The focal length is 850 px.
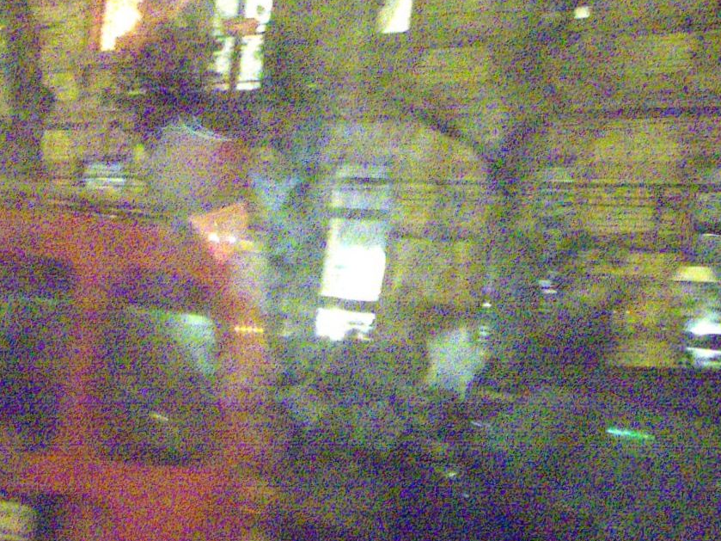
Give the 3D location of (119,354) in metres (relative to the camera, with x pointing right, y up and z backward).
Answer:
(-0.71, -0.24, -2.42)

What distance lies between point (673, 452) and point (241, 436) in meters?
1.21

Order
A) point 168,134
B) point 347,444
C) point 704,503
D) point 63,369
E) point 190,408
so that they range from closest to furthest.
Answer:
1. point 704,503
2. point 63,369
3. point 168,134
4. point 190,408
5. point 347,444

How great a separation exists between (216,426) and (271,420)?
17 centimetres

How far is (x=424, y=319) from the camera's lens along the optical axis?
1187 cm

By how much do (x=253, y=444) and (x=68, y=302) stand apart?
686 mm

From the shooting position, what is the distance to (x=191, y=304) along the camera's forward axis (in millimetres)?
2511

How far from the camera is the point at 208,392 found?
101 inches

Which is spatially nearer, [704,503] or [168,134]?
[704,503]

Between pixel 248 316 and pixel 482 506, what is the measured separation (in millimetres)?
1421

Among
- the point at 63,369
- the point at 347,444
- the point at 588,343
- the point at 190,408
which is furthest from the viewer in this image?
the point at 347,444

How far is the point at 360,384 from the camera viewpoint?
25.3 feet

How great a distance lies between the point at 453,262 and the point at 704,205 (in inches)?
117

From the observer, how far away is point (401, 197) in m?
12.1

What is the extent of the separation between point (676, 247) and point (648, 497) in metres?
8.93

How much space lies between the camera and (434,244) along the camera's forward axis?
11.9 metres

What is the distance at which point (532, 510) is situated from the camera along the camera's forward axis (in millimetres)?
2970

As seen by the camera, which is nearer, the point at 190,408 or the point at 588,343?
the point at 190,408

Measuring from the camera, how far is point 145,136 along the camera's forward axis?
8.19 feet

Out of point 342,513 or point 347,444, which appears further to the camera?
point 347,444

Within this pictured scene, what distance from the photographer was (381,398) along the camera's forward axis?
7.61 meters

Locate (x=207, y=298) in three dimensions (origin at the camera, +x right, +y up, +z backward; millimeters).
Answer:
(-465, -80, -2550)

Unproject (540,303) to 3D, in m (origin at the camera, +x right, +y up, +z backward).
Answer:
(1.44, -0.27, -7.29)
